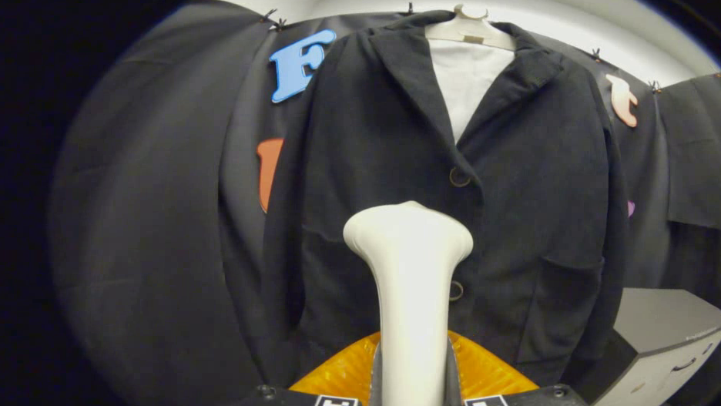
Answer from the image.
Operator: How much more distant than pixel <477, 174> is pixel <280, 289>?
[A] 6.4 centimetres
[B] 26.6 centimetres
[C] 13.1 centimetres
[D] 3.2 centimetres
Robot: A
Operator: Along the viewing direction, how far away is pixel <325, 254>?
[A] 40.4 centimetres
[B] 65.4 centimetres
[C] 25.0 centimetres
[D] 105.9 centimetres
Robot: C
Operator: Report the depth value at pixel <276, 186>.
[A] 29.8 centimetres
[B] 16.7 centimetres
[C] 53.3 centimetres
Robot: A
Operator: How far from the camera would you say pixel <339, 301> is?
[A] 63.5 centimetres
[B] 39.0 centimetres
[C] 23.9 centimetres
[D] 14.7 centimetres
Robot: C
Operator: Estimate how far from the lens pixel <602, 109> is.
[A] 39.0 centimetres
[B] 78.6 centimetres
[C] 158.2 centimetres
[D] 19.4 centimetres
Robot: D
